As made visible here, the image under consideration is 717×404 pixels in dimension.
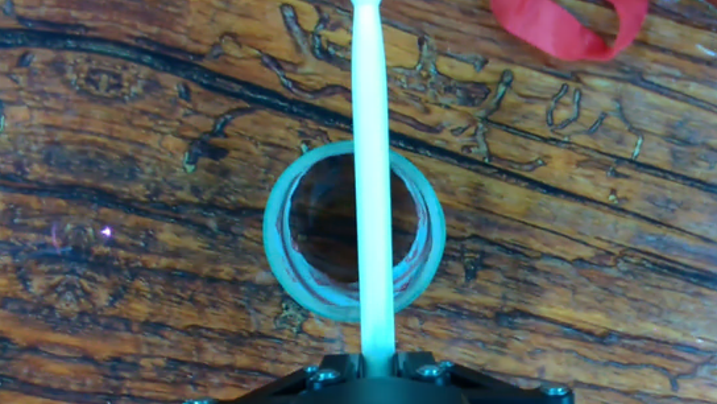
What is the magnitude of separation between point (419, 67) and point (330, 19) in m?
0.055

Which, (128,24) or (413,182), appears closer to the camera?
(413,182)

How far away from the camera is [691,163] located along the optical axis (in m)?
0.335

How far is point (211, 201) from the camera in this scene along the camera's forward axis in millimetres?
332

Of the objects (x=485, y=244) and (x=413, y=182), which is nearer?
(x=413, y=182)

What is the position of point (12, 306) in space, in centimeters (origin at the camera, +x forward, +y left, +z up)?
(33.5, 19.0, -5.8)

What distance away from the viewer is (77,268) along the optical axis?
334 millimetres

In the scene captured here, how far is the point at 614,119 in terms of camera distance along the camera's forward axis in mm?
332

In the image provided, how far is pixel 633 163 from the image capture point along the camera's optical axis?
0.334 m

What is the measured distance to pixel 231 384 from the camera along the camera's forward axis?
0.340 metres

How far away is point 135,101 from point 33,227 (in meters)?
0.088

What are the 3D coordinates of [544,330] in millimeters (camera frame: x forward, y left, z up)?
(341, -108, -75)

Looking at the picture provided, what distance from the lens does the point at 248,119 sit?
1.078 ft

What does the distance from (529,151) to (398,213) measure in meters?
0.081

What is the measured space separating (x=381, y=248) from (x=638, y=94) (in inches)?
9.22

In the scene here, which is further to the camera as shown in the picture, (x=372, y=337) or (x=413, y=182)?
(x=413, y=182)

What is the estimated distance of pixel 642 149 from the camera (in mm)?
334

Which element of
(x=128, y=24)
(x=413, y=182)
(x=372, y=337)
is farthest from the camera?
(x=128, y=24)

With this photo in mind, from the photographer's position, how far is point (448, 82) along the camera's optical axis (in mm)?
329

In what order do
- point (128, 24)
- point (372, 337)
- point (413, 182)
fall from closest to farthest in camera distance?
point (372, 337)
point (413, 182)
point (128, 24)

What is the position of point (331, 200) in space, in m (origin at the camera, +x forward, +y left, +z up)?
(0.334, 0.015, 0.001)

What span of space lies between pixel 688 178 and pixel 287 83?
9.18 inches

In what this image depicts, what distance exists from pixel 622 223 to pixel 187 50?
0.854 feet
